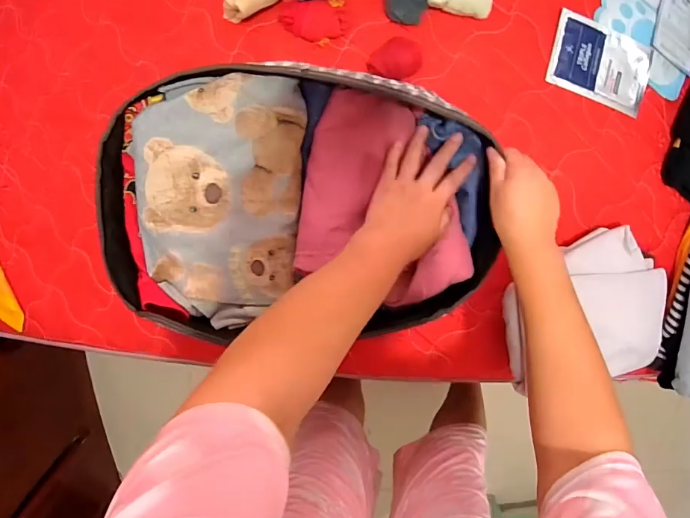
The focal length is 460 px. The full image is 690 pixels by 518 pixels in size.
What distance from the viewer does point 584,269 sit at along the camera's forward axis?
2.024ft

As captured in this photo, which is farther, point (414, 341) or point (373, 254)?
point (414, 341)

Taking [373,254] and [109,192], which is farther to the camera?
[109,192]

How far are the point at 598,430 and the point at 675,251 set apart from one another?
0.49 m

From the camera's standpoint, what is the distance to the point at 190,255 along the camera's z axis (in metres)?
0.56

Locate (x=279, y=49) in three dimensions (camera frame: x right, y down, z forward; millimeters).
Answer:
(-94, -296, 599)

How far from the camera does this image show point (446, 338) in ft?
2.34

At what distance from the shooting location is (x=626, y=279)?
609mm

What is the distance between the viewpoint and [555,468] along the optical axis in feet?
1.14

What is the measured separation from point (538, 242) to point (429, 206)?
5.11 inches

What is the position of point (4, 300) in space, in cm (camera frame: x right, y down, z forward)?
(-70.6, 8.4, 75.5)

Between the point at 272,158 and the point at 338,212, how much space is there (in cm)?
10.2

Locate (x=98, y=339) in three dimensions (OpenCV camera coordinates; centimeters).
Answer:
(-47.6, 15.4, 78.6)

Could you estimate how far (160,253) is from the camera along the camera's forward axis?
56.9cm

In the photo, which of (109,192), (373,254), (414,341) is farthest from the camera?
(414,341)

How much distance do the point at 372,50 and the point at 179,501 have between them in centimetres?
58.2

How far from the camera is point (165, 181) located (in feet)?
1.70

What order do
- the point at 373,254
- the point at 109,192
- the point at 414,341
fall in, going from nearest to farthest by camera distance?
the point at 373,254 < the point at 109,192 < the point at 414,341

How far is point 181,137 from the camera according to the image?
1.638 feet

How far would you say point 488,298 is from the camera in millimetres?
689

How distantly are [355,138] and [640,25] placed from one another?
19.45 inches

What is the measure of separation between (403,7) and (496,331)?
50.3cm
